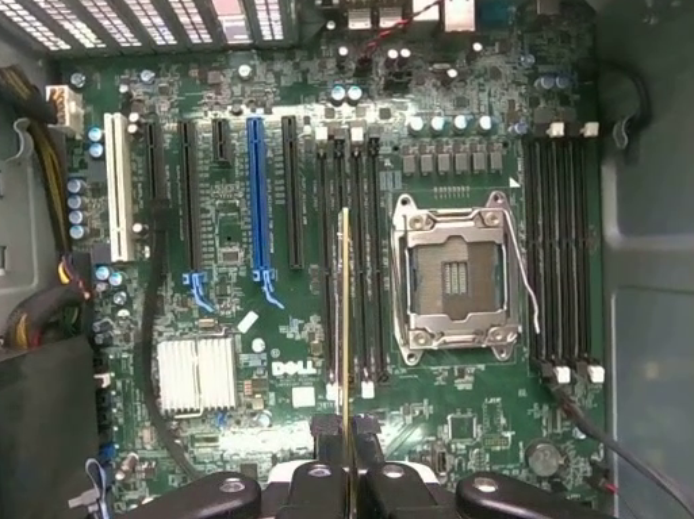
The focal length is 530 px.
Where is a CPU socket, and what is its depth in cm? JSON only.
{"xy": [453, 265], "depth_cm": 32.2}
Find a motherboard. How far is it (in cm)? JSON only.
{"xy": [406, 134], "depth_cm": 32.2}
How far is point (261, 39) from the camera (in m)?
0.308
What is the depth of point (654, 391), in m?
0.286
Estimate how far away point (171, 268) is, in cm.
32.3
